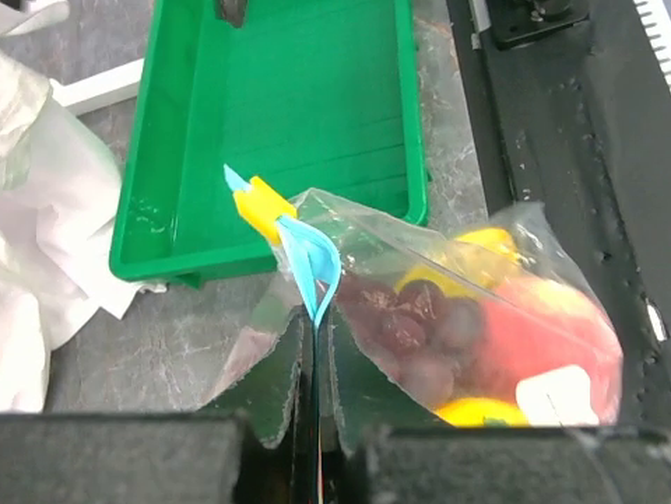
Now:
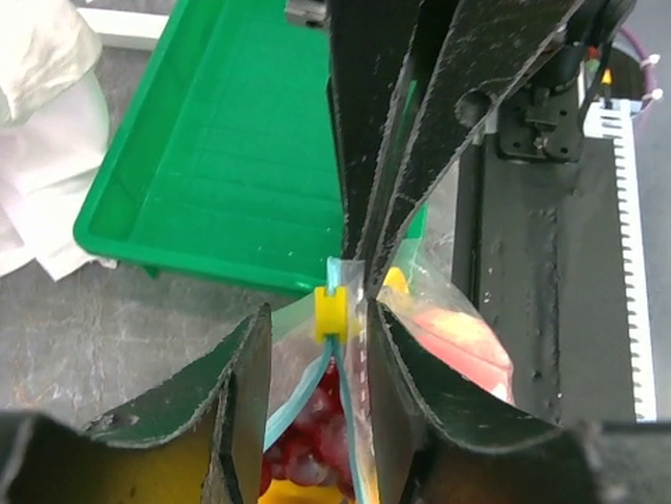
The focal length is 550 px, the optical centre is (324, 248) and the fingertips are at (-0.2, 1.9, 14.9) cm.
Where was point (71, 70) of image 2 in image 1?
[24, 113]
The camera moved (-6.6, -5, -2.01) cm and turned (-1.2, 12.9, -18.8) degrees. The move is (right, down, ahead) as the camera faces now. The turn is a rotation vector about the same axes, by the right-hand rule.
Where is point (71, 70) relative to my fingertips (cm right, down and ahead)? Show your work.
In image 1: (24, 113)
Lens distortion: small
With the camera's turn undone = (24, 113) rotated by (1.2, -12.9, 18.8) degrees = (-86, -49)
Parallax in x = -86 − 71 = -157 px
Pixels from centre = -86 − 324 = -410 px
Depth = (focal length × move right − pixels from centre × move ahead) ÷ parallax = (550 × (-6.6) − (-410) × (-2.01)) ÷ (-157) = (-3630 − 824.1) ÷ (-157) = -4454.1 ÷ (-157) = 28.4 cm
Right of the camera ≈ -13.1 cm
Down from the camera ≈ -9.3 cm
From the fingertips = (right, down, depth) − fingertips = (-13.1, -9.3, 28.4) − (-0.2, 1.9, 14.9) = (-12.9, -11.2, 13.5) cm
Between the fingers? no
